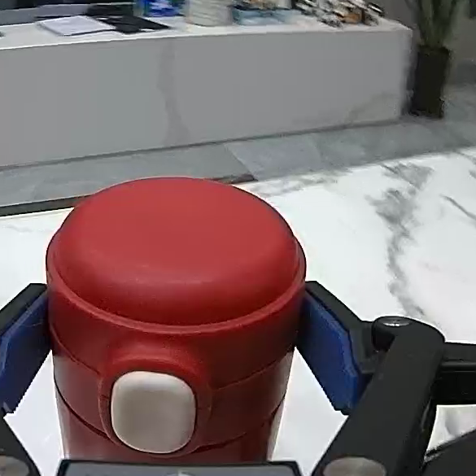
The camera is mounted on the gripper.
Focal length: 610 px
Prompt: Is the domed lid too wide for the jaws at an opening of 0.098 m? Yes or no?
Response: No.

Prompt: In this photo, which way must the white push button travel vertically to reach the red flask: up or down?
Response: Up.

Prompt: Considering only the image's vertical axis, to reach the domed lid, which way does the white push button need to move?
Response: Up.

